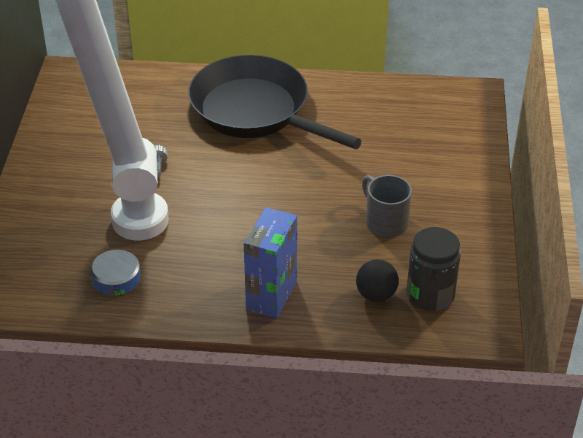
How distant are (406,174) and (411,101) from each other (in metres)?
0.23

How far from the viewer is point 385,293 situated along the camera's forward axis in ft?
6.84

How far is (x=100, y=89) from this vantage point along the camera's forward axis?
2.02 m

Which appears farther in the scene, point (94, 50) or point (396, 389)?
point (94, 50)

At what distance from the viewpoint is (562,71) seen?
3867mm

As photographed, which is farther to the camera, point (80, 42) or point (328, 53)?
point (328, 53)

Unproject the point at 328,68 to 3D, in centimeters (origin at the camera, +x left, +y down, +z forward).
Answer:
(-11.1, -45.1, 372.2)

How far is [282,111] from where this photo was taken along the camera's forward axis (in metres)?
2.50

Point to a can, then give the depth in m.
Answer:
[115, 272], 2.128 m

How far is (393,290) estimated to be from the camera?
209.5 cm

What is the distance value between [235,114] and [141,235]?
395mm

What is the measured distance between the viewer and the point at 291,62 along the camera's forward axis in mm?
3716

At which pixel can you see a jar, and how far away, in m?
(433, 269), 2.036 m

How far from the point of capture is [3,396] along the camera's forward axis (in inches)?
65.20

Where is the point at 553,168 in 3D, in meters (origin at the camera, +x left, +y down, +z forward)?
(-0.456, -0.087, 2.152)

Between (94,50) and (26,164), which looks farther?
(26,164)

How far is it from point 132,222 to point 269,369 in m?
0.72

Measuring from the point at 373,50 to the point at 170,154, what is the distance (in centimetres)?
139.3

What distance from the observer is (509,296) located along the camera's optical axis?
2139mm
